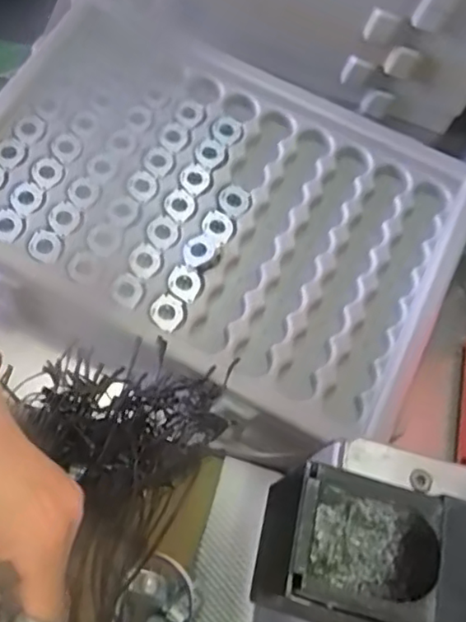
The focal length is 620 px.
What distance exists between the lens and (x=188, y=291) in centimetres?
47.8

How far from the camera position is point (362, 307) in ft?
1.689

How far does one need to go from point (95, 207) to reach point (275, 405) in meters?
0.210

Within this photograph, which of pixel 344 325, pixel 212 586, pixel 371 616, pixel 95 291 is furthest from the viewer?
pixel 344 325

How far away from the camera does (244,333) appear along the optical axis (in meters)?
0.477

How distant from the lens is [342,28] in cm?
59.2

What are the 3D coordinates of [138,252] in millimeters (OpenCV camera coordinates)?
(-77, -45, 483)

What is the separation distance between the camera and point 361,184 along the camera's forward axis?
1.853 ft

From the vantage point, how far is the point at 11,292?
0.445 m

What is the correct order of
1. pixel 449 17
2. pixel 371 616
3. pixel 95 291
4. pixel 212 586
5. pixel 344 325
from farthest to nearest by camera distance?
pixel 449 17 > pixel 344 325 > pixel 95 291 > pixel 212 586 > pixel 371 616

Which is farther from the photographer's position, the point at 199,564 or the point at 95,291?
the point at 95,291

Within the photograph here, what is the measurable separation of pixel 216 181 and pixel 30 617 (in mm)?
375

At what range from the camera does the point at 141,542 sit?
374 millimetres

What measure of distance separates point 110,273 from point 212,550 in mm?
212

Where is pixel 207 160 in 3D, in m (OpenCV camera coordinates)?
(-0.026, -0.128, 0.537)

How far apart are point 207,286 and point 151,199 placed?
8.8cm

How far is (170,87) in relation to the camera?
56.7 centimetres

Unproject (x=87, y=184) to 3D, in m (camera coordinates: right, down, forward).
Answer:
(-0.121, -0.102, 0.493)

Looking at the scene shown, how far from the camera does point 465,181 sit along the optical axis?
57.4 centimetres

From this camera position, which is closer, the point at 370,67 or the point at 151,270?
the point at 151,270

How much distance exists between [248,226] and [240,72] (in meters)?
0.159

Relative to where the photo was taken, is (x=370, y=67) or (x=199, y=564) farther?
(x=370, y=67)

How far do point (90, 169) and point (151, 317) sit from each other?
0.139 meters
